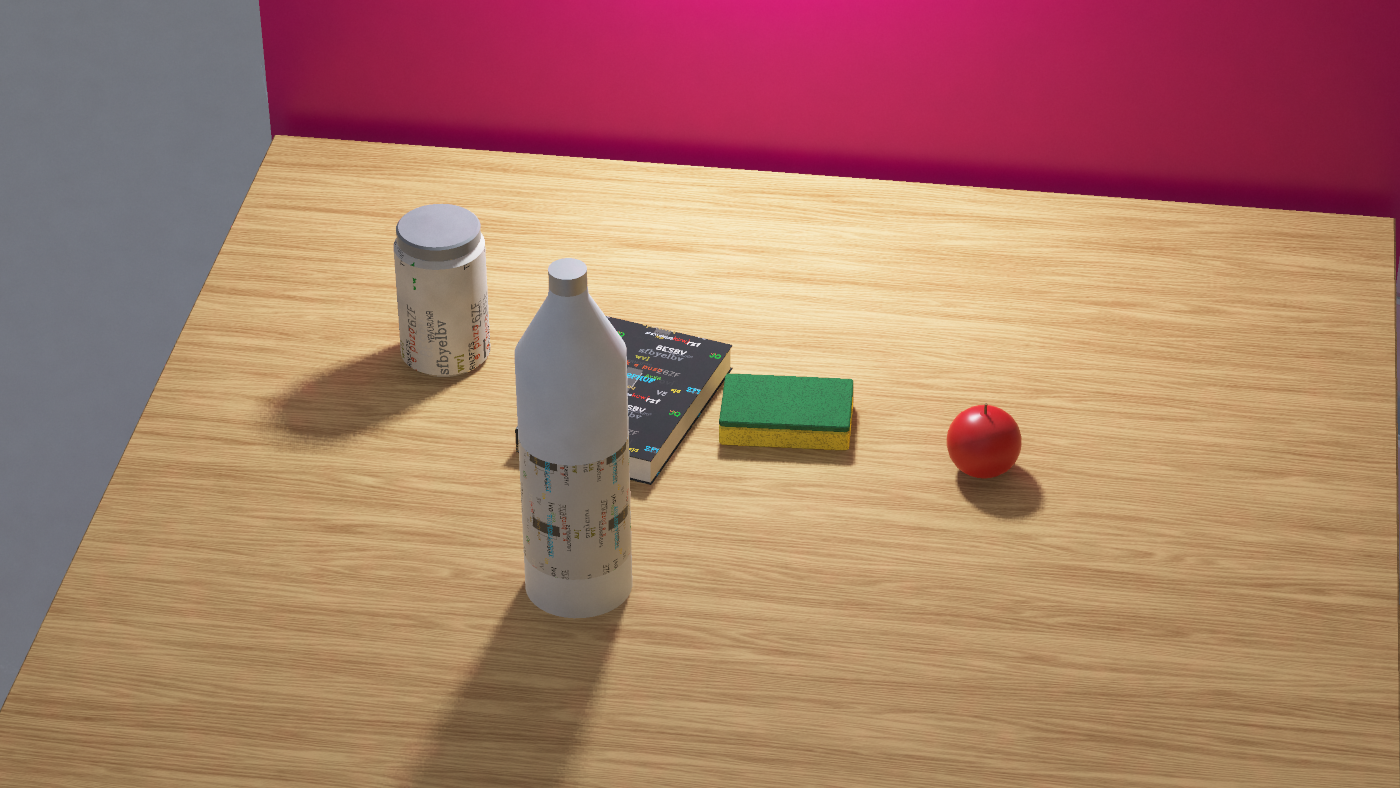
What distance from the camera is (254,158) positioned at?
4943 millimetres

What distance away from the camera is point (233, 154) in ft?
16.245

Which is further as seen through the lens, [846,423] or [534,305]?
[534,305]

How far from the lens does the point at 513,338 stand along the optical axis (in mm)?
3193

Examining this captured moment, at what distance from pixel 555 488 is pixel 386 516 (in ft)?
0.790

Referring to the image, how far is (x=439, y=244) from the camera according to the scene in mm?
3067

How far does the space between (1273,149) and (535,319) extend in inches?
36.03

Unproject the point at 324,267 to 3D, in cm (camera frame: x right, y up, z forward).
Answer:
(-34.9, 11.8, 328.9)

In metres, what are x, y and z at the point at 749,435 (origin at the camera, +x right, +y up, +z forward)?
(0.043, -0.036, 3.048)

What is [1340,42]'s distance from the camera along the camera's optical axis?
128.73 inches

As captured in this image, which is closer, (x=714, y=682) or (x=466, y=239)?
(x=714, y=682)

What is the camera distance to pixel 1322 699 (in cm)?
278.0

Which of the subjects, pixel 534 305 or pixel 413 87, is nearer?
pixel 534 305

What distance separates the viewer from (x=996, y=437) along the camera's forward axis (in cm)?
298.0

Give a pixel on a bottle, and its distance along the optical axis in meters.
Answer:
[574, 452], 2.772 meters

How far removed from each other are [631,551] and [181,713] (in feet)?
1.266

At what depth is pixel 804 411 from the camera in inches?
120.20

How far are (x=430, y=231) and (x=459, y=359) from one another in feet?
0.401
